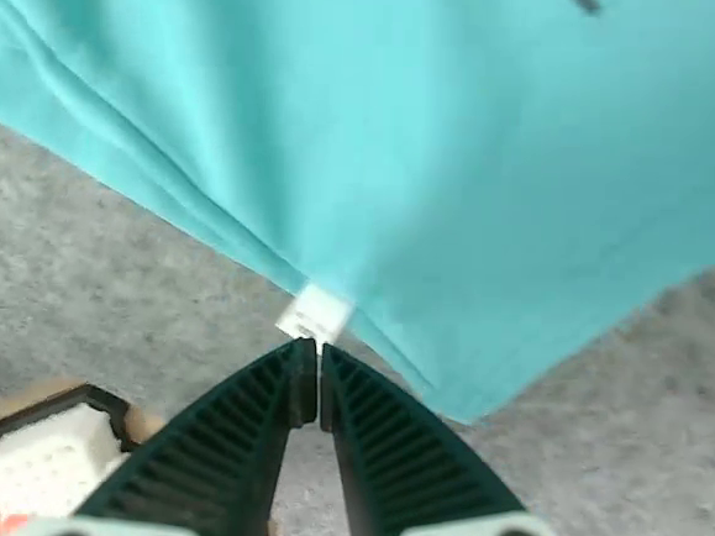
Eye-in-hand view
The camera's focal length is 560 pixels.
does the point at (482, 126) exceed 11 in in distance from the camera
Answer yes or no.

no

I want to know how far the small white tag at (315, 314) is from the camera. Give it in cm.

15.7 cm.

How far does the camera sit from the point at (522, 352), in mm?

About 168 mm from the camera.

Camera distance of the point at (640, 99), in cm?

About 12.5 cm from the camera.

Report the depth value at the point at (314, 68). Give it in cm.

It's 12.9 cm away.

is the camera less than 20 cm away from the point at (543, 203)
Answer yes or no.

yes

